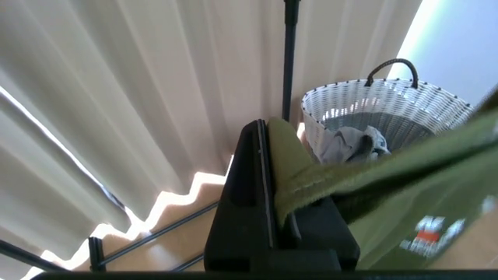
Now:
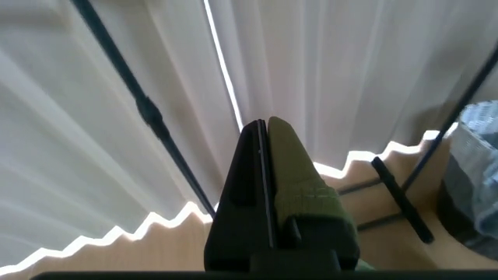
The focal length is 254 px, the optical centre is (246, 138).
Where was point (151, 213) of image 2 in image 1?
out of view
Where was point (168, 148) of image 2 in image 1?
out of view
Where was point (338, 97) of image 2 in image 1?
[180, 97]
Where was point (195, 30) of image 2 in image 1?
out of view
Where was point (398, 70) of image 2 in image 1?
[238, 63]
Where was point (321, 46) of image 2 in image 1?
[130, 38]
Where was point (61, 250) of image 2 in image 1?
out of view
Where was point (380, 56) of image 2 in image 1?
[210, 48]
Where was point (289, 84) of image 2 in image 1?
[103, 85]
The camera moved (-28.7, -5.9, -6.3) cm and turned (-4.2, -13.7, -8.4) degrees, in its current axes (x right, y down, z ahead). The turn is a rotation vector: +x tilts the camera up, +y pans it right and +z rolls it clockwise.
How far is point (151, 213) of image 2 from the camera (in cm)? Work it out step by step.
Match in image 1: out of view, so can't triangulate
Depth ~ 117.1 cm
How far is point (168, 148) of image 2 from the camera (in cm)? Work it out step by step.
Match in image 1: out of view, so can't triangulate
Depth ~ 50.5 cm
